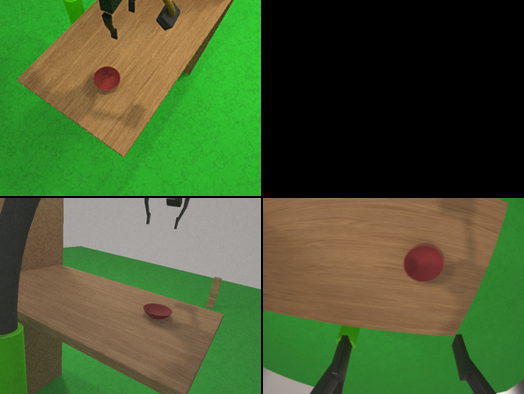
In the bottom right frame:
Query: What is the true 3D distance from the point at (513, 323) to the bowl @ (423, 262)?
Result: 207.6 cm
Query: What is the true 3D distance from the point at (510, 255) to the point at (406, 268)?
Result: 133.7 cm
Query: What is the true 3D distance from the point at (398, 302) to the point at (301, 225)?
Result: 38.4 cm
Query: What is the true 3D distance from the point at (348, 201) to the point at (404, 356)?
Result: 216.3 cm
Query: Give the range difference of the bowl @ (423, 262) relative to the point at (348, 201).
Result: 8.4 cm
